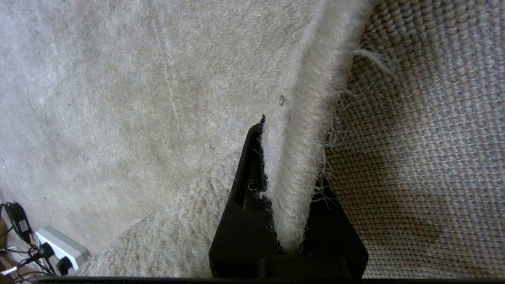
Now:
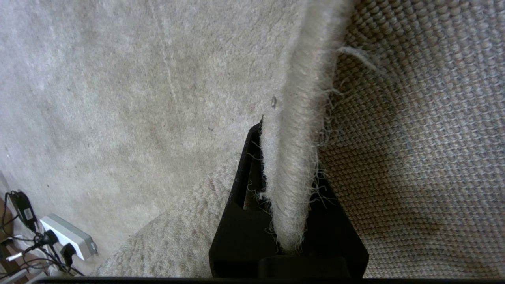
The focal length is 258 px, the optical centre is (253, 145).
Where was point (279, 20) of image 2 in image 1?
[282, 47]
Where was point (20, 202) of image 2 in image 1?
[16, 213]
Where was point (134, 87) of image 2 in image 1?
[135, 105]
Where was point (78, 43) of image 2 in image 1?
[80, 60]
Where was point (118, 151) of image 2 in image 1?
[118, 166]
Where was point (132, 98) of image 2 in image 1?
[133, 115]
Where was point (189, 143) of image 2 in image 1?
[190, 161]
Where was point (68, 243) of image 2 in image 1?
[65, 257]
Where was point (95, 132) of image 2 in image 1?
[95, 147]
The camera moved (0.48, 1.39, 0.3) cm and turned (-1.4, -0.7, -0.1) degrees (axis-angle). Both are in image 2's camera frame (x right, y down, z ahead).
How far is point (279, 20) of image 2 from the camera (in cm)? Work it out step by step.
Same point in image 1: (282, 47)
Lens distortion: small
Corrected for the turn = (282, 47) rotated by (1.4, 0.7, 0.1) degrees = (286, 40)
Disparity in y = 40 − 20 = 20 px
Pixels from centre = 40 − 145 = -105 px
Depth = (focal length × move down − pixels from centre × move ahead) ÷ disparity = (258 × 1.39 − (-105) × 0.3) ÷ 20 = (358.62 − (-31.5)) ÷ 20 = 390.12 ÷ 20 = 19.5 cm
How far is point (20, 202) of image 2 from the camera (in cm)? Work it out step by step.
Same point in image 1: (16, 213)
Lens distortion: small
Corrected for the turn = (16, 213) rotated by (1.4, 0.7, 0.1) degrees = (23, 205)
Disparity in x = 23 − 20 = 3 px, too small to triangulate
Depth by eye ≈ 86.9 cm
